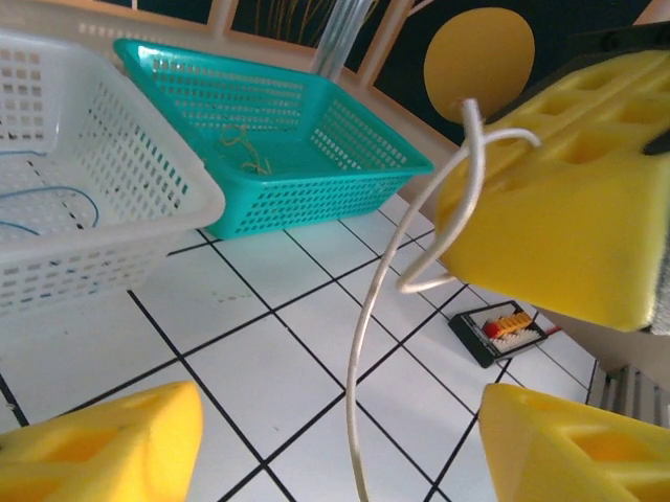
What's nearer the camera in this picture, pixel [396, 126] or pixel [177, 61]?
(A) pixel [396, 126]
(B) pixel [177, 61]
B
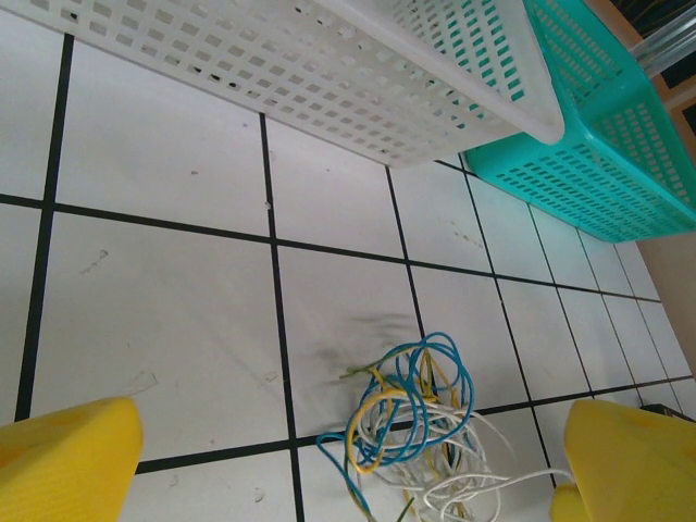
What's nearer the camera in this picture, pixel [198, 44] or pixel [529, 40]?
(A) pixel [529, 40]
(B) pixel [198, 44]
B
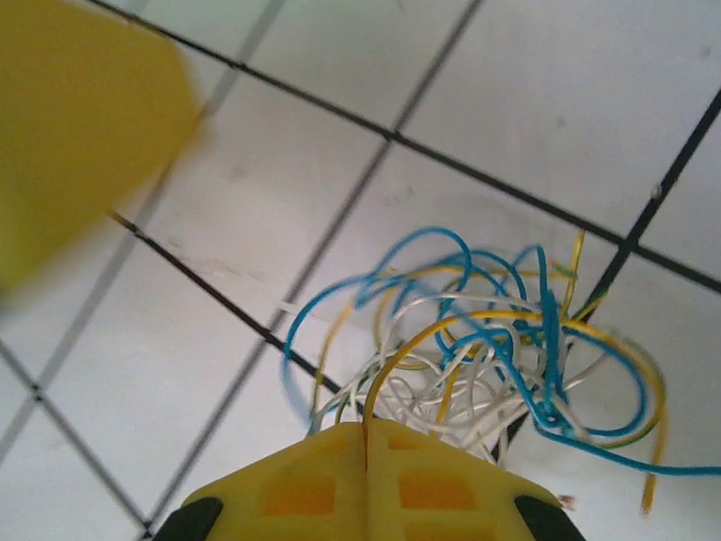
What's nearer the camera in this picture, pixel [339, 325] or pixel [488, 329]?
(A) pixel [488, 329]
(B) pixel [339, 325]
A
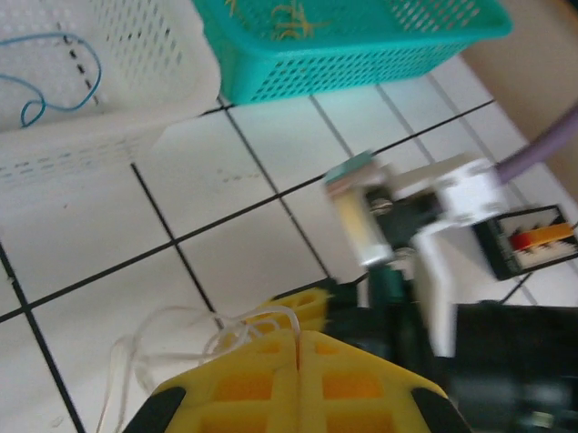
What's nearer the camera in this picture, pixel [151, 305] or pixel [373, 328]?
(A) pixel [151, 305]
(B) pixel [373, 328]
B
